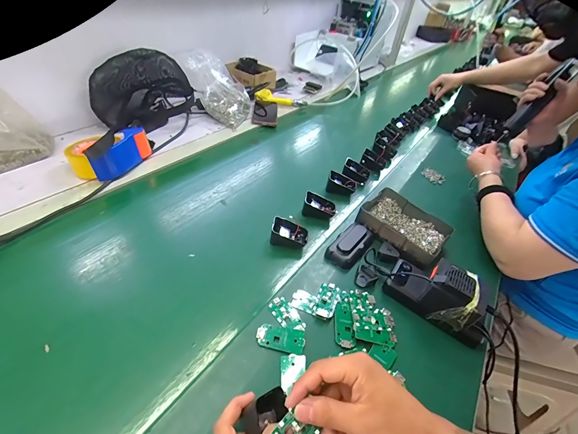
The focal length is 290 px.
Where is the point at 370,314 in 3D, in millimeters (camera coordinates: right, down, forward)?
(123, 146, 439)

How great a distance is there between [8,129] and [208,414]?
645 mm

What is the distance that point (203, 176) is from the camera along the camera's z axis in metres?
0.684

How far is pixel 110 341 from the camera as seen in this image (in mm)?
598

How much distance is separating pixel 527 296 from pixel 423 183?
0.351 metres

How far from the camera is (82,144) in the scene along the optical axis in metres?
0.616

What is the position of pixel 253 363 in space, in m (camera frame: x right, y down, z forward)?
(-0.045, 0.184, 0.369)

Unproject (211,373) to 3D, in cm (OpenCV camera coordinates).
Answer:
(-9.3, 18.8, 35.0)

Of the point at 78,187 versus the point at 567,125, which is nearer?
the point at 78,187

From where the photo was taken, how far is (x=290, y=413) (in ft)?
0.879

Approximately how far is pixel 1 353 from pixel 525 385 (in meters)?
1.094

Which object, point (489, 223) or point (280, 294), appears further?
point (489, 223)

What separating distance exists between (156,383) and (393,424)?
0.547 meters

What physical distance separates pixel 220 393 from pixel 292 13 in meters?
1.332

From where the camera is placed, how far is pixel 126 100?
0.801 meters

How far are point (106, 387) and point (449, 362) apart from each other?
0.612m

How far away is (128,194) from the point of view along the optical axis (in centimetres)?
68.5

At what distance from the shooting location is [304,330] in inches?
15.96

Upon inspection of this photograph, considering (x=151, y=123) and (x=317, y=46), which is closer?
(x=151, y=123)

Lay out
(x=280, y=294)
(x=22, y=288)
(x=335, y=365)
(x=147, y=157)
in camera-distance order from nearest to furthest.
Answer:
(x=335, y=365), (x=280, y=294), (x=22, y=288), (x=147, y=157)

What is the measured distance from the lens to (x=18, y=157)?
1.992 ft

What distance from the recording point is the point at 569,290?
0.559 meters

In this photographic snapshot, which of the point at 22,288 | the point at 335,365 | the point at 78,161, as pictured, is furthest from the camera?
the point at 78,161
